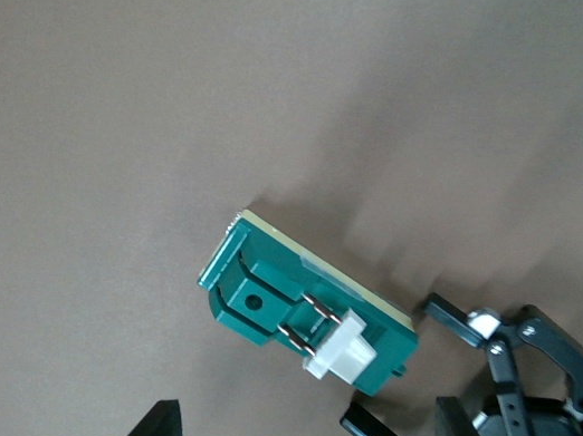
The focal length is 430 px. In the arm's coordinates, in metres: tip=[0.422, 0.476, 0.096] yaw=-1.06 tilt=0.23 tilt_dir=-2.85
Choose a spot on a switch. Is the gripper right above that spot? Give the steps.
Switch: at (302, 315)
Going straight down, the gripper lands at: (321, 321)
Gap right in the image ~ -0.010 m
Gap up in the image ~ 0.003 m
Image right, in the arm's axes = (cos(yaw), sin(yaw)) = (cos(-1.06), sin(-1.06)) = (0.489, -0.872)
Image up, in the arm's axes = (-sin(yaw), cos(yaw)) = (0.872, 0.489)
Move = gap right * image right + gap up * image up = -0.010 * (0.489, -0.872) + 0.003 * (0.872, 0.489) = (-0.002, 0.010) m
Goal = tip + move = (0.422, 0.476) + (-0.002, 0.010) = (0.420, 0.486) m
Distance to move = sqrt((-0.002)**2 + 0.010**2) = 0.010 m
Lined up (within 0.02 m)? 0.010 < 0.02, so yes
